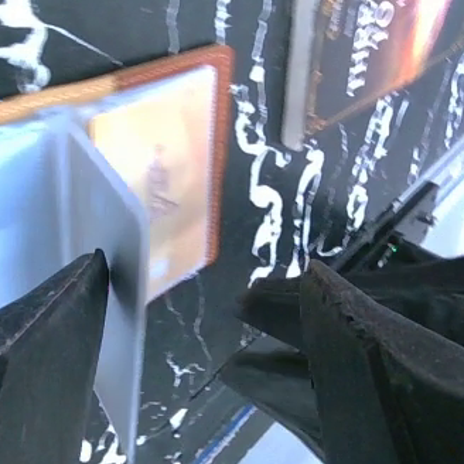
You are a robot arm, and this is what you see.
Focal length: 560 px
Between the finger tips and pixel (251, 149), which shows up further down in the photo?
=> the finger tips
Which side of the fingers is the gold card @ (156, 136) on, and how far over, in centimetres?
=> left by 1.6
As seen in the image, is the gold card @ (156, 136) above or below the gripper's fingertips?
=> above
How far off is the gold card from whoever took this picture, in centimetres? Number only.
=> 19.3
